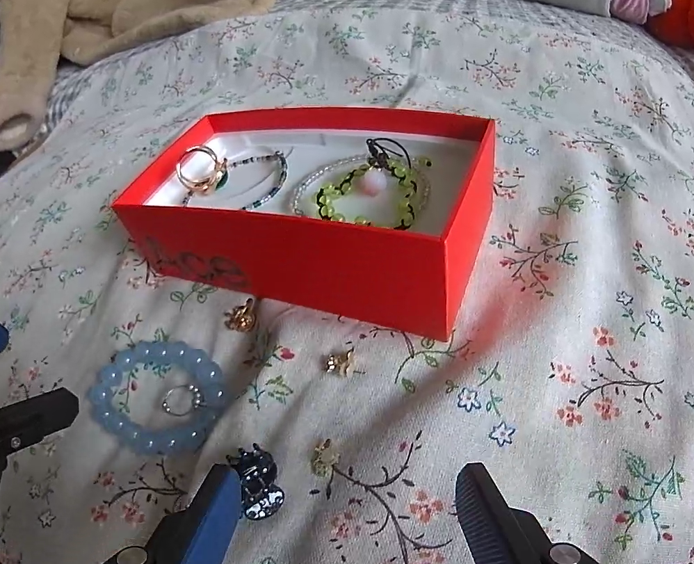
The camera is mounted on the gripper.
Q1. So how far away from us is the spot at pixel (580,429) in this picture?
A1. 14.1 cm.

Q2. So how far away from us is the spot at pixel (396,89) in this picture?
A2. 38.3 cm.

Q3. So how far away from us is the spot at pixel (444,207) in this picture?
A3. 17.0 cm.

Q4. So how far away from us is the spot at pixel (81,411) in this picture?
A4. 18.4 cm.

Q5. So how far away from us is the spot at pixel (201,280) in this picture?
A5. 22.9 cm.

